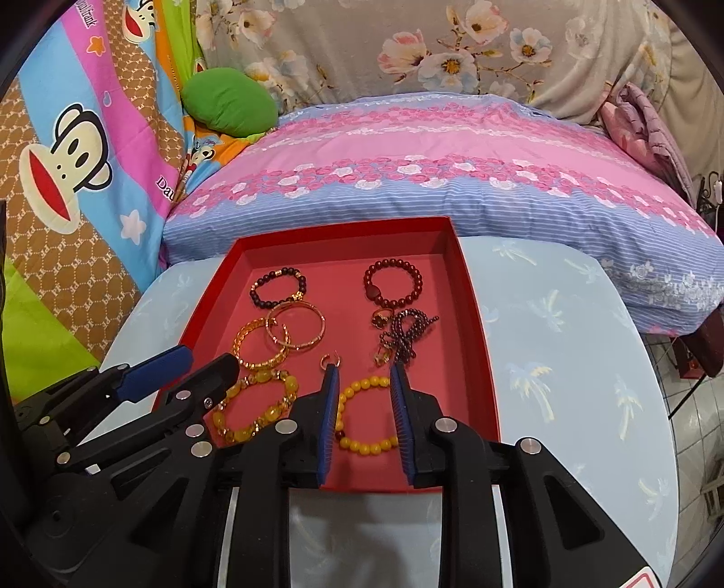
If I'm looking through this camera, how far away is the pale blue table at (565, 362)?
0.19 metres
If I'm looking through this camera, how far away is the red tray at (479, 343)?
0.17 metres
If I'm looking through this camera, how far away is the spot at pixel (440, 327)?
0.24 metres
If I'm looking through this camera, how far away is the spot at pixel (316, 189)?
0.39 metres
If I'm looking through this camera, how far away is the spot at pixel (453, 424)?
0.08 metres
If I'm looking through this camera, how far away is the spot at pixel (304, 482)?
0.06 metres
